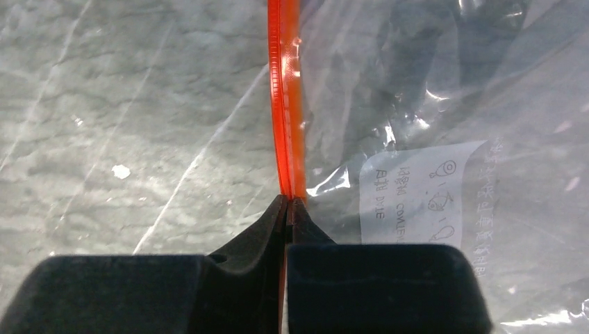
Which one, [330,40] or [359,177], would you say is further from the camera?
[359,177]

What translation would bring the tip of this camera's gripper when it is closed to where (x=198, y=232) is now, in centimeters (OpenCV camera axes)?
(-4.8, 1.7, 1.1)

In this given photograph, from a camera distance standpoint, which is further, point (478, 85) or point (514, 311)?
point (514, 311)

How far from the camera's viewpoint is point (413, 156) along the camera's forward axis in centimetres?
14.7

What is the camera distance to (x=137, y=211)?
15.6cm

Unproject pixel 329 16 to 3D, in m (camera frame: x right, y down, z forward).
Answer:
(0.013, -0.063, 0.127)

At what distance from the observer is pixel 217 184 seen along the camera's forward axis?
0.497ft

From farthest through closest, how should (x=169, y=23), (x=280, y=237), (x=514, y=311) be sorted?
(x=514, y=311)
(x=169, y=23)
(x=280, y=237)

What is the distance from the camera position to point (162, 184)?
151mm

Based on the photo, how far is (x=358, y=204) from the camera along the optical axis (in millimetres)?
155

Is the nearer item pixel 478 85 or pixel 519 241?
pixel 478 85

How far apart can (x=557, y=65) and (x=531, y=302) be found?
0.436 ft

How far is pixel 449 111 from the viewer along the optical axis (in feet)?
0.458

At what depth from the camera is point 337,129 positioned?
0.467ft

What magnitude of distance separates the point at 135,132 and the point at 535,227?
0.690 feet

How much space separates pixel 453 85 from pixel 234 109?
0.101 m

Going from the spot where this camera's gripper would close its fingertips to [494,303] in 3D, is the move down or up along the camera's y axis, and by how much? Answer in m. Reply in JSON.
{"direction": "down", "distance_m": 0.062}

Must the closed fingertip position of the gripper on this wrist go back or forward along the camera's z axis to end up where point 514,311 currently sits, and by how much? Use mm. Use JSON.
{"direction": "forward", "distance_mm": 28}

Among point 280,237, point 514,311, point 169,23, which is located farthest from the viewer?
point 514,311

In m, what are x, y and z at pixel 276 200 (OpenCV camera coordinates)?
(-0.010, 0.015, 0.133)

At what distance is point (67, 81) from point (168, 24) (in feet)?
0.180

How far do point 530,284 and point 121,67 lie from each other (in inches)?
9.54

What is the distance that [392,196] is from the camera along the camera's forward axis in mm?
153

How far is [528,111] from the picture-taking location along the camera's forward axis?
0.458 feet

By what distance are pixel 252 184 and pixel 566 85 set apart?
6.02 inches

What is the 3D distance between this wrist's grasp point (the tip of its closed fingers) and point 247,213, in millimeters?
23

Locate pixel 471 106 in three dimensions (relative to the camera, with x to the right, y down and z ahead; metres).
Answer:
(0.080, -0.027, 0.139)
